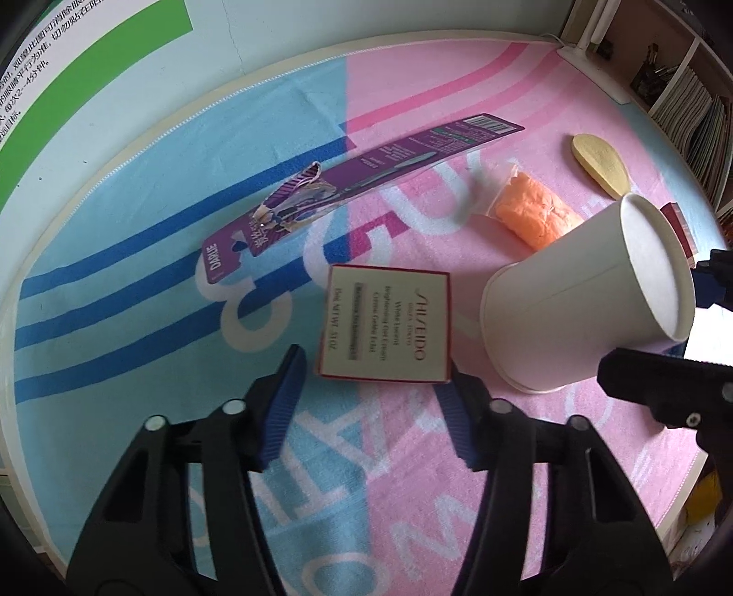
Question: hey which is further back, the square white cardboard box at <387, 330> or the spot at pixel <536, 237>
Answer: The spot at pixel <536, 237>.

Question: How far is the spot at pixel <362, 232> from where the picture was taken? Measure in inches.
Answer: 5.8 inches.

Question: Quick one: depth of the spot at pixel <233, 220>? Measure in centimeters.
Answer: 14.3 centimeters.

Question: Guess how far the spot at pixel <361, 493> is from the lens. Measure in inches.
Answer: 4.2 inches.

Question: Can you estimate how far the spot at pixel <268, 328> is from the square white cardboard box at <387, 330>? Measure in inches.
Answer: 2.7 inches.

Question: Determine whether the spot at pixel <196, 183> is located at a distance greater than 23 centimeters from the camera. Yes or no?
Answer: No.

